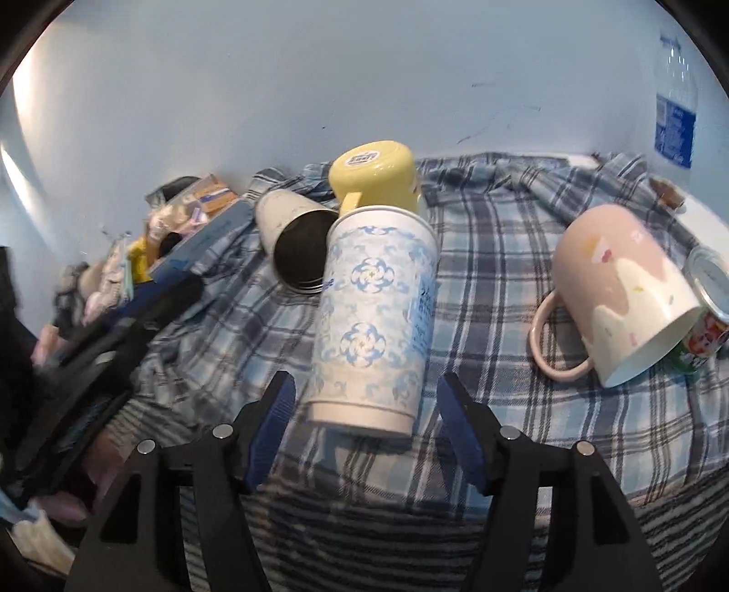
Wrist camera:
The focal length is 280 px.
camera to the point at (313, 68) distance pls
30.6 cm, roughly.

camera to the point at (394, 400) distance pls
13.6 cm, roughly.

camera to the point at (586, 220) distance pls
12.5 cm, roughly.

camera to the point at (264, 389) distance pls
22.6 cm, roughly.

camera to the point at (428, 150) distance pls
38.5 cm, roughly.

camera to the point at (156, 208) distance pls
51.9 cm, roughly.

